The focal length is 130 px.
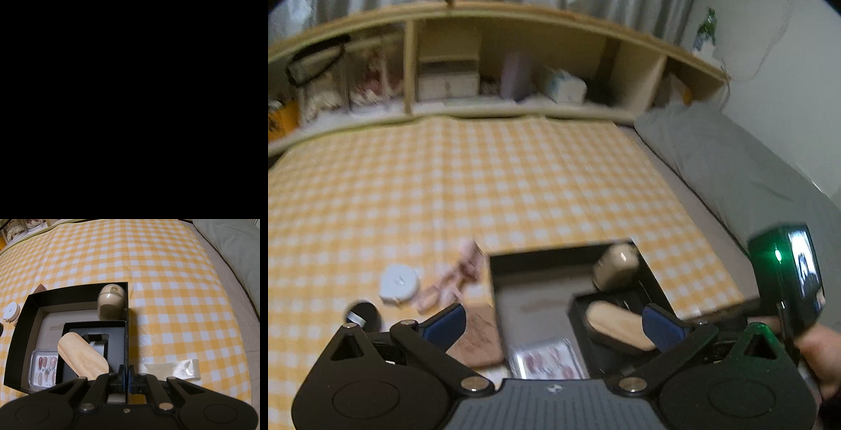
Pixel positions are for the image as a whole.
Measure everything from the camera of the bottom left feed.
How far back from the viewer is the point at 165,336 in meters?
0.255

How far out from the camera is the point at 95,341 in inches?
8.47

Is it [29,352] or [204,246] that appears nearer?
[29,352]

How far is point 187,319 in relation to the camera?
27.3 centimetres

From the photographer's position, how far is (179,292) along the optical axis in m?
0.302

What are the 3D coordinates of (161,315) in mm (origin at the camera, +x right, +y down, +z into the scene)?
(63, -18, 274)

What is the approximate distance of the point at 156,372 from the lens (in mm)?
223

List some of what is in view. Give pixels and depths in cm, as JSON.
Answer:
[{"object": "black box", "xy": [24, 310], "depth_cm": 19.3}, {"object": "nail case", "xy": [44, 370], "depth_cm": 20.8}, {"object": "wooden brush", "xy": [83, 355], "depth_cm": 16.7}, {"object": "beige pod", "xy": [111, 305], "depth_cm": 21.1}, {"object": "inner tray", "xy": [95, 325], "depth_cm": 21.4}]

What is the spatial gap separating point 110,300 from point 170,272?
0.208 metres

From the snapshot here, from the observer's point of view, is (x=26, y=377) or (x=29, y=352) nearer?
(x=26, y=377)

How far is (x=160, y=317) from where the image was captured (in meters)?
0.273

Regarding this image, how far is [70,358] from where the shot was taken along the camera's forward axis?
16.6cm

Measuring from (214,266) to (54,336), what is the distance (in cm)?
49.9

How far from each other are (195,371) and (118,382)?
0.624ft

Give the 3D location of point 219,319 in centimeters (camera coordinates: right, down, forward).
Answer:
(21.4, -1.6, 27.5)

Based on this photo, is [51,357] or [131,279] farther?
[131,279]

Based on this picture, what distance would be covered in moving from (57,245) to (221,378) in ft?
2.057

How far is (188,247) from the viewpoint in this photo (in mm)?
385
